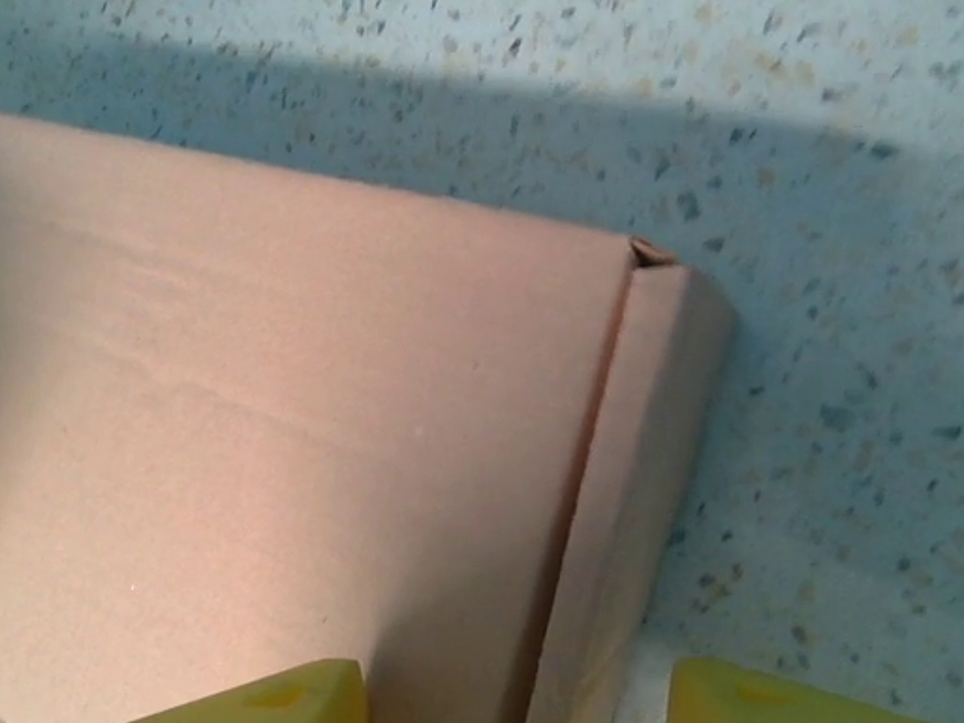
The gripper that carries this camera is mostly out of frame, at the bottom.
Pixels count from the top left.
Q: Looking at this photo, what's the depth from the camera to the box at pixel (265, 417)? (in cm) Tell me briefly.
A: Estimated at 10.5 cm.
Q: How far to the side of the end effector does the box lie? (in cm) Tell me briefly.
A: Roughly 3.6 cm to the left for the box.
